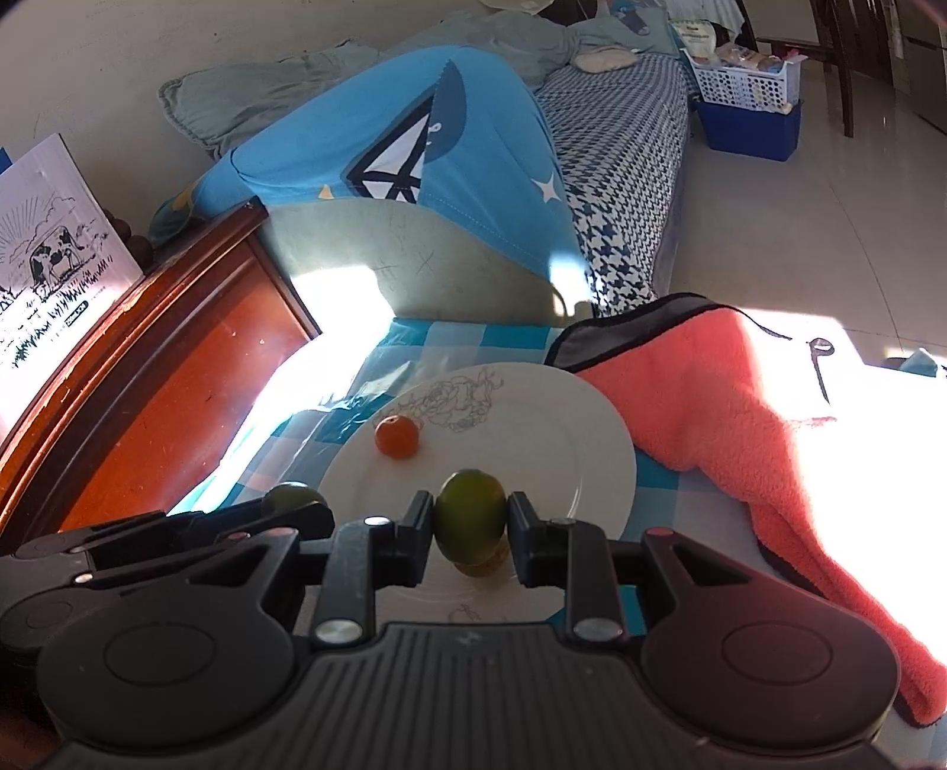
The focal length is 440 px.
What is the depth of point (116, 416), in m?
0.30
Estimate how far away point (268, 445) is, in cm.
37.5
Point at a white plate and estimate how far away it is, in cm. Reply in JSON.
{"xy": [534, 426], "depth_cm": 27.6}
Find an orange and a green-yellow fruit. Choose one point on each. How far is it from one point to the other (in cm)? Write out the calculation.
Orange: at (396, 434), depth ≈ 29.1 cm
Green-yellow fruit: at (472, 501), depth ≈ 13.6 cm
Offset across the image ≈ 4.9 cm
Depth offset = 29.1 - 13.6 = 15.5 cm
Total distance = √(offset across the image² + depth offset²) = √(4.9² + 15.5²) = 16.3 cm
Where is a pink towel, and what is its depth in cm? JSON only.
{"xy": [721, 397], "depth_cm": 20.7}
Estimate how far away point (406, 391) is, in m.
0.34
